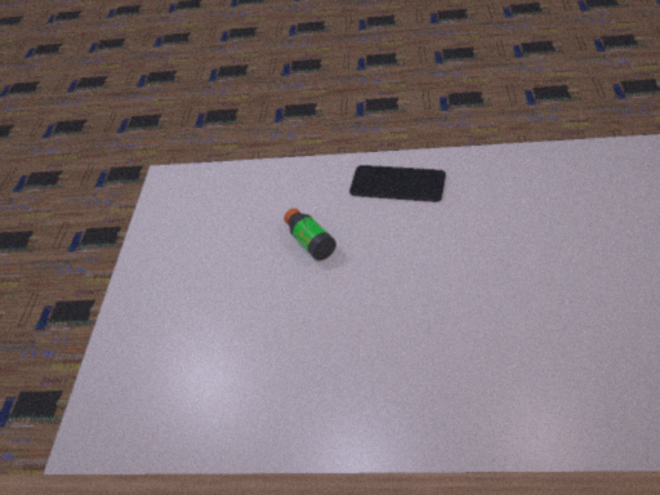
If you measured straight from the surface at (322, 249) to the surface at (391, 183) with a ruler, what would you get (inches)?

7.6 inches

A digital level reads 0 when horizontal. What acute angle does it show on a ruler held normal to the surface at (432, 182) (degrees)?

90 deg

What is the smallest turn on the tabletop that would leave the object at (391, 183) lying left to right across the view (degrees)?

13 deg

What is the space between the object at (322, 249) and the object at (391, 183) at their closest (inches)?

3.8 inches

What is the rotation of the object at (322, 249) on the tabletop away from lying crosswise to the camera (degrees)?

56 deg

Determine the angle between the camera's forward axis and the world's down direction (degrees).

43 deg

